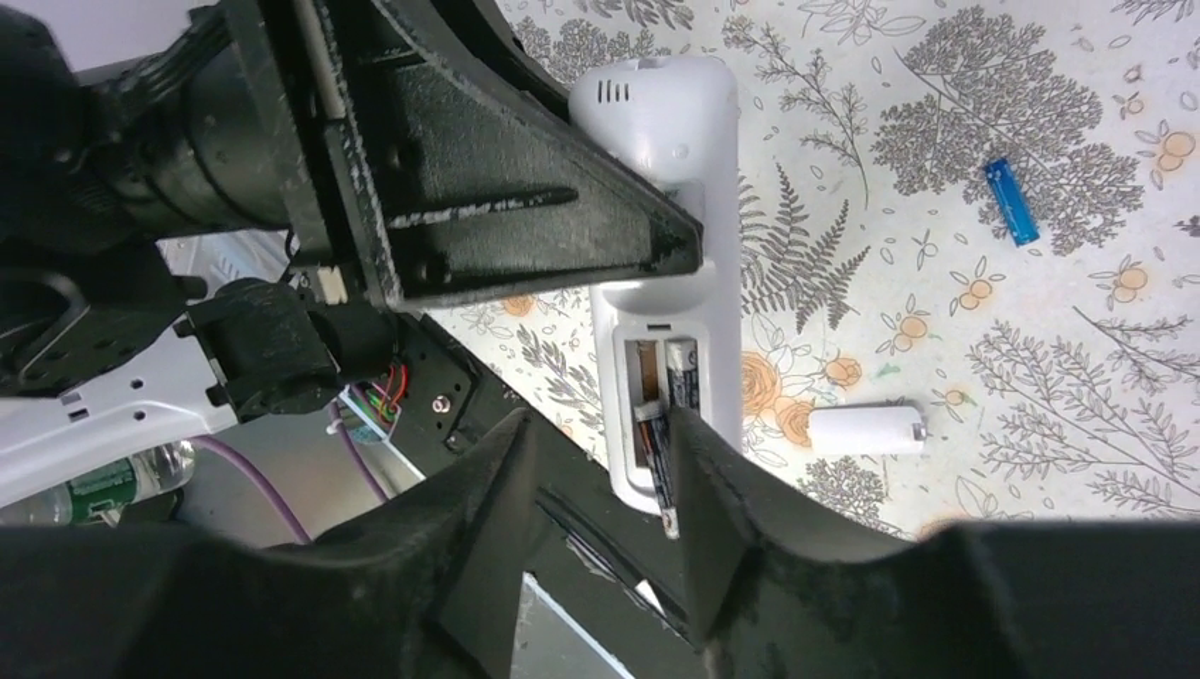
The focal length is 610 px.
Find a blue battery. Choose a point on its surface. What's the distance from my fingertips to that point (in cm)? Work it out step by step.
Where the fingertips would meet: pixel (602, 421), depth ≈ 14.9 cm
Blue battery: pixel (998, 173), depth ≈ 29.2 cm
Ahead = object depth - fingertip depth = 29.2 - 14.9 = 14.3 cm
Right of the fingertips ≈ 19.0 cm
Down from the fingertips ≈ -10.2 cm
Total distance = sqrt(ahead^2 + right^2 + down^2) = sqrt(14.3^2 + 19.0^2 + (-10.2)^2) = 25.9 cm
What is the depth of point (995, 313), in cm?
31.0
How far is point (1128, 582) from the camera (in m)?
0.032
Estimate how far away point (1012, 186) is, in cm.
29.0
